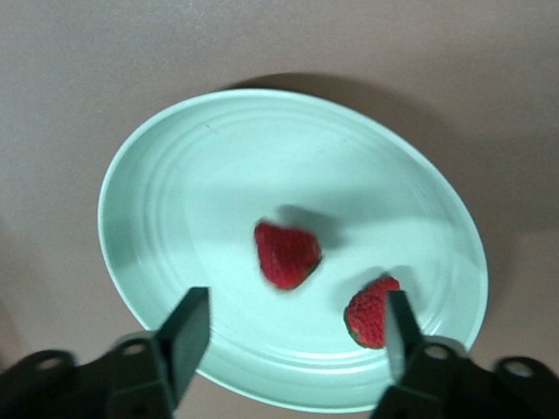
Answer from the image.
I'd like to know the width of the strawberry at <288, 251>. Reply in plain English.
Around 32 mm across.
